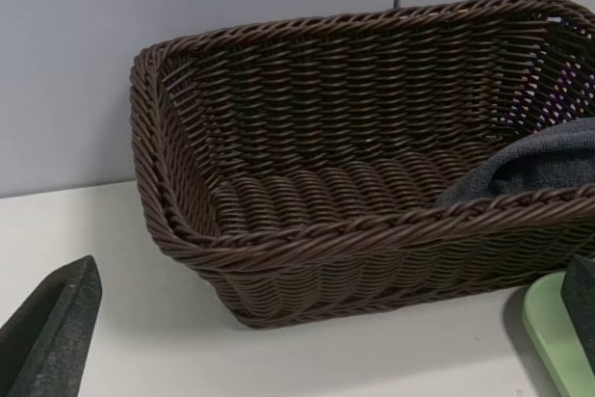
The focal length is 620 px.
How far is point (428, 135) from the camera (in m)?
0.455
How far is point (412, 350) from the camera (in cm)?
35.4
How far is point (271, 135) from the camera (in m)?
0.433
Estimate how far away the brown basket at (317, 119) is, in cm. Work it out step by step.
Real span ≈ 18.9 cm
Edge pixels: (412, 8), (455, 296)
Span in the image = sqrt((455 - 412)^2 + (296 - 8)^2) = 291 px
Depth = focal length * real span / span in the image = 620 * 18.9 / 291 = 40.3 cm
